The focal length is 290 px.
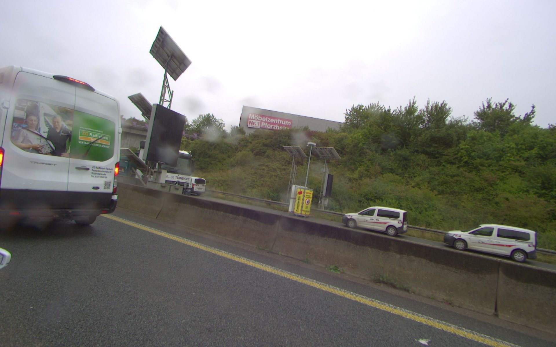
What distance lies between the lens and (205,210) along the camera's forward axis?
7.66 meters

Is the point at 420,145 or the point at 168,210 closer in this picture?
the point at 168,210

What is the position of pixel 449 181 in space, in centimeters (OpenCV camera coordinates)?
(1689, 0, 2833)

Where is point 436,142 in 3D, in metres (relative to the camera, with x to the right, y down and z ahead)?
(17.73, -4.26, 32.23)

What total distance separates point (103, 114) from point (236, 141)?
145 feet

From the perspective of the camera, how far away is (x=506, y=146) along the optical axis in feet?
87.8

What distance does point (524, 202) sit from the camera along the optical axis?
2115cm

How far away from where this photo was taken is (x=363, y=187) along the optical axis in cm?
2910

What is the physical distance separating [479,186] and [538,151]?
593 centimetres

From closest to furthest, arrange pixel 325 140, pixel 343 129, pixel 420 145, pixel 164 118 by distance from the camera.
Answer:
pixel 164 118 < pixel 420 145 < pixel 325 140 < pixel 343 129

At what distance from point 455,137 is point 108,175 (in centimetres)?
3376

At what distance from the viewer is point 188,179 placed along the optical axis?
1555 cm

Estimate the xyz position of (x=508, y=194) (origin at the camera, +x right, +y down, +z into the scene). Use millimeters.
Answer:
(17717, 1003, 22114)

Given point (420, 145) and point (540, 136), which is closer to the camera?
point (540, 136)

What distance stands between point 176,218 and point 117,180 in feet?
8.20

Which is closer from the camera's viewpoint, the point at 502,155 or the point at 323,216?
the point at 323,216

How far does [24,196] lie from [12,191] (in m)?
0.16

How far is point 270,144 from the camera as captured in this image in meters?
44.6

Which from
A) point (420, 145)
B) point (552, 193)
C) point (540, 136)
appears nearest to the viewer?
point (552, 193)

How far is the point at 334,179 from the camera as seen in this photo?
32.8 meters

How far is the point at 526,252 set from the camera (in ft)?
51.8

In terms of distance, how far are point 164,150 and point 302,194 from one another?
559 inches

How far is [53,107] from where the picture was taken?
4.72 meters
